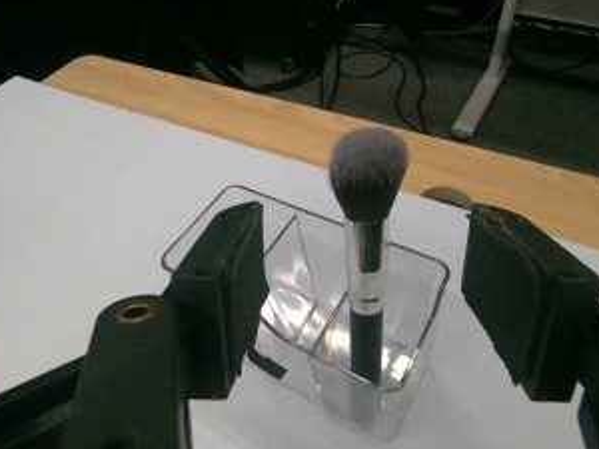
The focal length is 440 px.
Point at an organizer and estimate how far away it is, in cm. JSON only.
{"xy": [304, 330], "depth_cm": 29.1}
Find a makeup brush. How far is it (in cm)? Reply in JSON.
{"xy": [368, 164], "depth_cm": 17.0}
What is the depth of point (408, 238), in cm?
33.2
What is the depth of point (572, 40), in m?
1.752
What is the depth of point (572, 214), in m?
0.361
